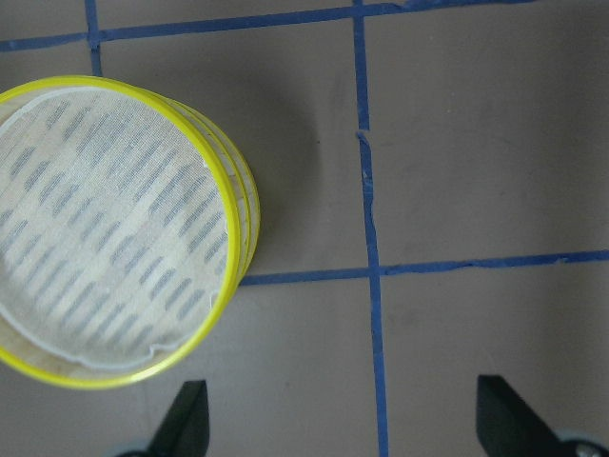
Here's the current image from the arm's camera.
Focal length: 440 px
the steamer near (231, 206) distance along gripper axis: 14 cm.
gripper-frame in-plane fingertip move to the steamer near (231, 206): 6 cm to the left, 6 cm up.
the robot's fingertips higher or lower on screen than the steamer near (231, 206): Lower.
